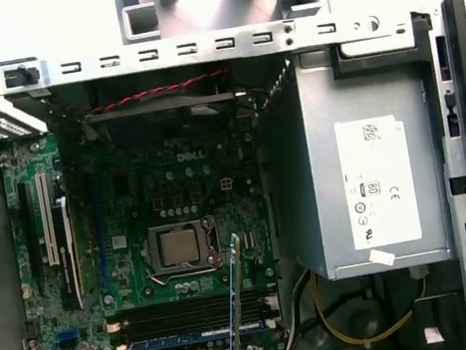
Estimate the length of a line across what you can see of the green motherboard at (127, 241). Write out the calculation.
Actual span ≈ 24.3 cm
Edge pixels: (17, 258), (268, 221)
Apparent span = sqrt((268 - 17)^2 + (258 - 221)^2) = 254 px
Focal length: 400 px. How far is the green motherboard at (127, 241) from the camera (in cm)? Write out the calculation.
Depth = focal length * actual span / apparent span = 400 * 24.3 / 254 = 38.3 cm
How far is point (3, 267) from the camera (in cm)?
35.6
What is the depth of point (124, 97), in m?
0.236
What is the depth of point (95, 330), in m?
0.378
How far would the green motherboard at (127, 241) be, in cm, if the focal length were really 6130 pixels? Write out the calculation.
Depth = focal length * actual span / apparent span = 6130 * 24.3 / 254 = 586.5 cm
